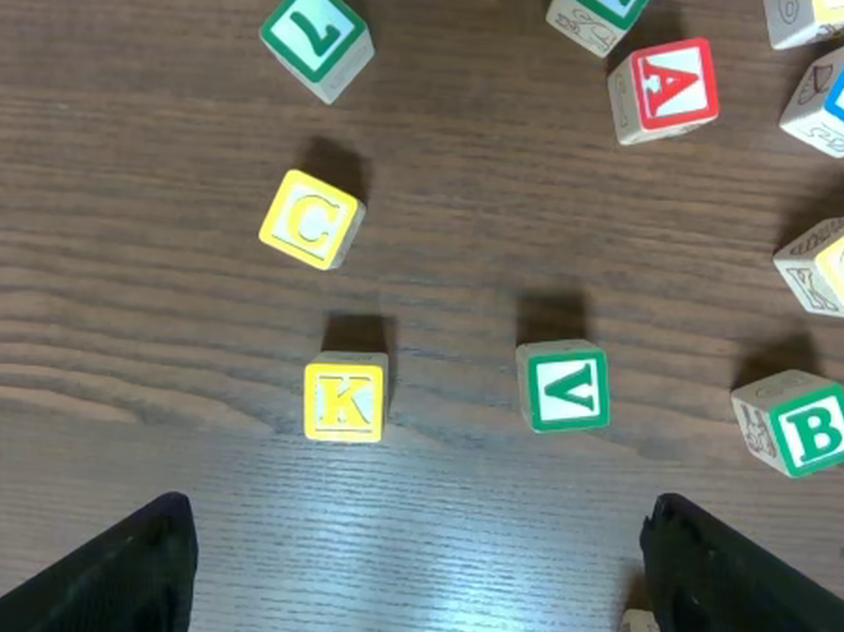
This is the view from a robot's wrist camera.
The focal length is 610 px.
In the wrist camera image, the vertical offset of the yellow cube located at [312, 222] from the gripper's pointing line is 0.2 centimeters up.
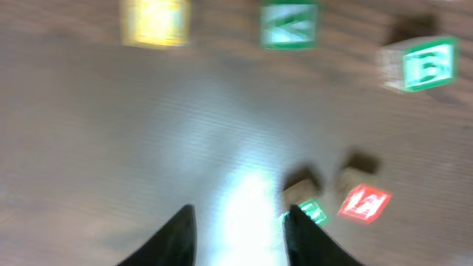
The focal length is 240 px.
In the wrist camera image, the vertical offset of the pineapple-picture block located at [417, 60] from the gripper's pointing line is 4.7 centimeters up.
